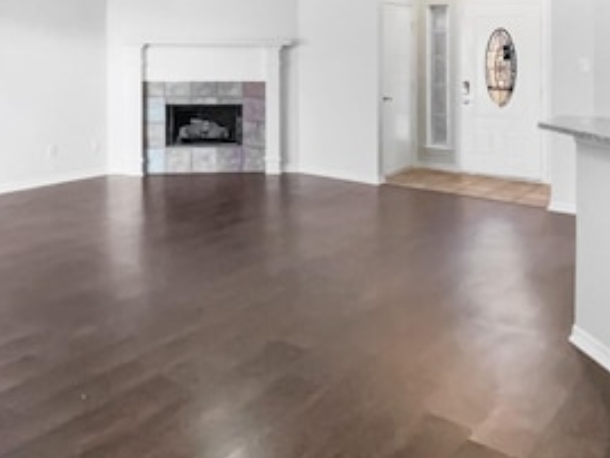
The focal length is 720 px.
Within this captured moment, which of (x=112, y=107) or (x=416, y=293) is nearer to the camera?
(x=416, y=293)

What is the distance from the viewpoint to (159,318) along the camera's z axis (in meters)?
3.77

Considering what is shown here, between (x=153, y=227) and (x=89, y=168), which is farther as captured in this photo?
(x=89, y=168)

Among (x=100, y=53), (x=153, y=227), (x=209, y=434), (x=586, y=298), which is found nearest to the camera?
(x=209, y=434)

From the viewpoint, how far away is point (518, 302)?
4.22 meters

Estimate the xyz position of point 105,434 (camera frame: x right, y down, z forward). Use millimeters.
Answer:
(-724, 733, 2596)

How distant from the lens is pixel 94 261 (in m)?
4.82

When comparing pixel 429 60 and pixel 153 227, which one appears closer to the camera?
pixel 153 227

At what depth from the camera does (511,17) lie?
27.9ft

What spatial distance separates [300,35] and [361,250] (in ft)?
13.9

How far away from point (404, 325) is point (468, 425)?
3.48ft

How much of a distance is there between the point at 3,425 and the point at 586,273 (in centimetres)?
264

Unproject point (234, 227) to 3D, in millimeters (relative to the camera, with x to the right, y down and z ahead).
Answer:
(-594, -18, 5917)

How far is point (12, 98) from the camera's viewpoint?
725 centimetres

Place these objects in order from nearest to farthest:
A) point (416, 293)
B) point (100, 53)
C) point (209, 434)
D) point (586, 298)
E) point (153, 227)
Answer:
point (209, 434)
point (586, 298)
point (416, 293)
point (153, 227)
point (100, 53)

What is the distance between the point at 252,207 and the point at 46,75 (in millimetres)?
2878

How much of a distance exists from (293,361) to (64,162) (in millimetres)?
5537

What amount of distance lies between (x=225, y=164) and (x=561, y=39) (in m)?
4.03

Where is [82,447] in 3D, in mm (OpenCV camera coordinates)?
(-776, 754, 2499)

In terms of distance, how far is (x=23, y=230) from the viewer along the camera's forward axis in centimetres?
567

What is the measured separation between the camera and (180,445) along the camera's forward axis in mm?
2541

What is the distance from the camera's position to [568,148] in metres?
6.77

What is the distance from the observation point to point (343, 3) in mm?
8246
